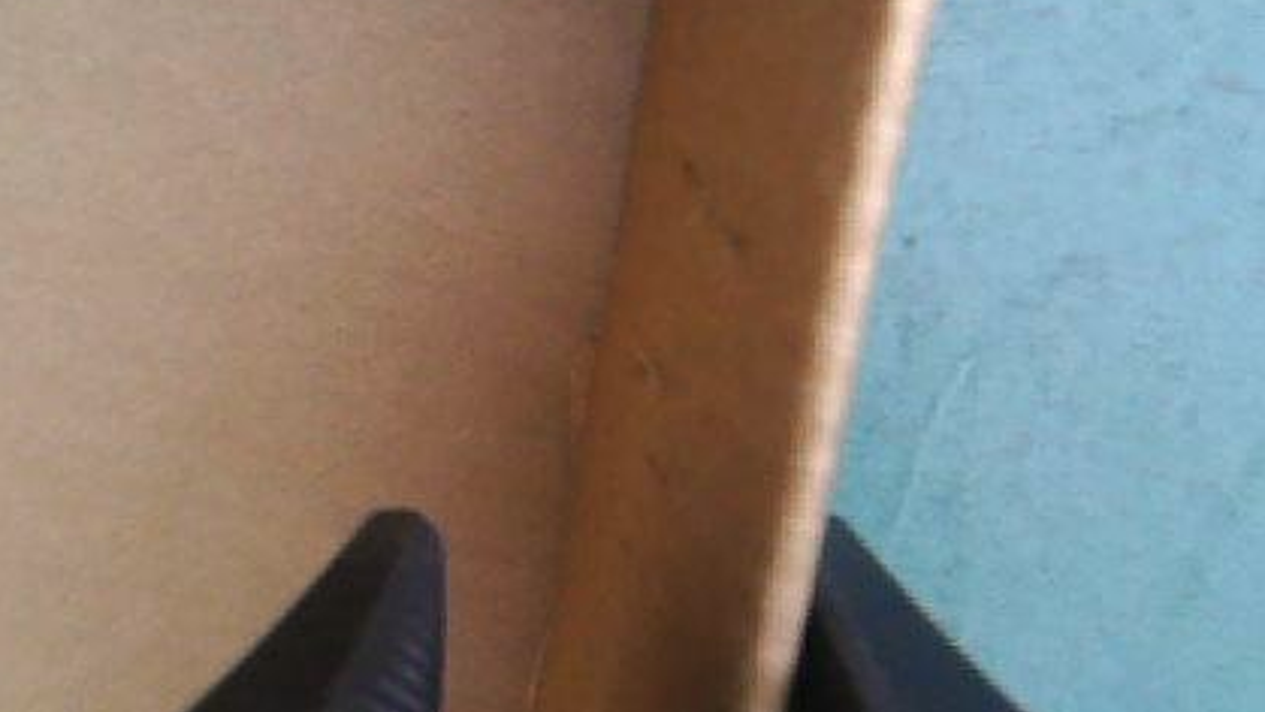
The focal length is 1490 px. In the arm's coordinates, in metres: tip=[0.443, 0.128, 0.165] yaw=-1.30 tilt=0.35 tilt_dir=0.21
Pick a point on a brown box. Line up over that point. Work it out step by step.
Brown box: at (288, 13)
Spot straight below the gripper: (588, 483)
Offset right in the picture ≈ -0.037 m
Offset up in the picture ≈ 0.056 m
Picture right, in the arm's axes = (cos(yaw), sin(yaw)) = (cos(-1.30), sin(-1.30)) = (0.267, -0.964)
Picture up, in the arm's axes = (-sin(yaw), cos(yaw)) = (0.964, 0.267)
Move = offset right * picture right + offset up * picture up = -0.037 * (0.267, -0.964) + 0.056 * (0.964, 0.267) = (0.044, 0.051) m
Target = tip + move = (0.443, 0.128) + (0.044, 0.051) = (0.487, 0.179) m
Distance to move = sqrt(0.044^2 + 0.051^2) = 0.067 m
Lined up to begin with (within 0.02 m)? 0.067 >= 0.02, so no
